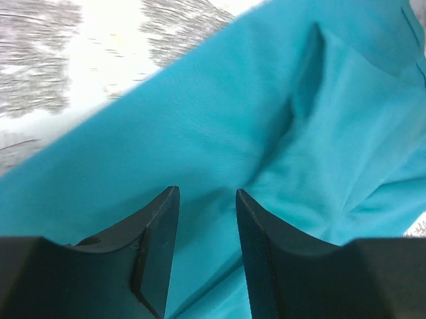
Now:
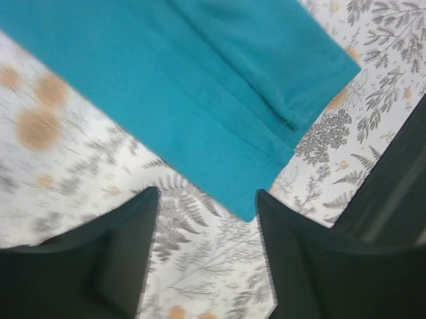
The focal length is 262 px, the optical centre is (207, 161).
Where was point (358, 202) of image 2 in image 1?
out of view
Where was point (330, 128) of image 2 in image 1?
out of view
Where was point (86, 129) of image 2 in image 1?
out of view
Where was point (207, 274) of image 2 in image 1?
out of view
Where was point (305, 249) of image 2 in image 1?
on the gripper
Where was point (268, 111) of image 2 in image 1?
out of view
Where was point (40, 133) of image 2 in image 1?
out of view
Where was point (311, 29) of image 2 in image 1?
out of view
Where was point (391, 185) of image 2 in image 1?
out of view
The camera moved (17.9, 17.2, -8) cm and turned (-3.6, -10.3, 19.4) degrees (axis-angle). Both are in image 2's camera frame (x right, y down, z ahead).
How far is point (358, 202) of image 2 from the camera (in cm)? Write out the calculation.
Same point in image 1: out of view, so can't triangulate
Depth by eye ~ 33.3 cm
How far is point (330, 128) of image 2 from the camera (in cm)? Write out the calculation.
Same point in image 1: out of view, so can't triangulate
Depth by eye ~ 31.7 cm
